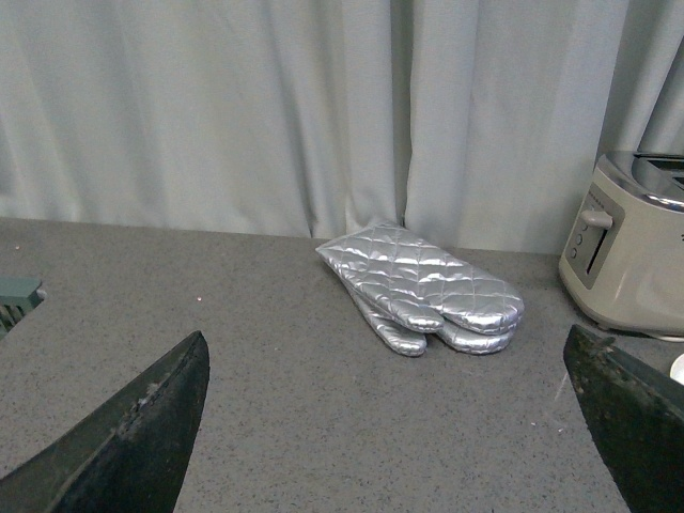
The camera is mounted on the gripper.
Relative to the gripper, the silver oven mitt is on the right.
